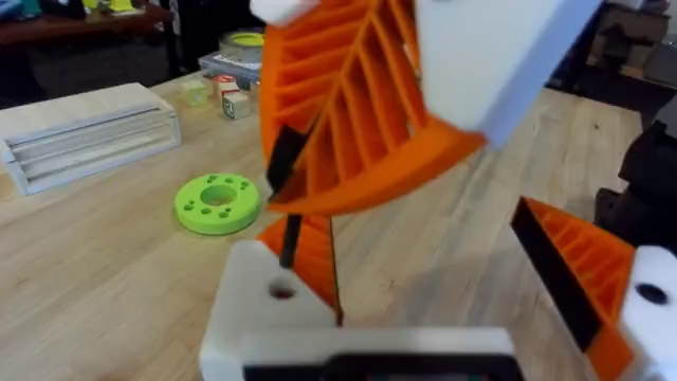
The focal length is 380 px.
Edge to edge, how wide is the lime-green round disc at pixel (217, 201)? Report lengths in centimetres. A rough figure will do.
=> 8 centimetres
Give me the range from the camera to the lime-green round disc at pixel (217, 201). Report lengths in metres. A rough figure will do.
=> 0.44 metres
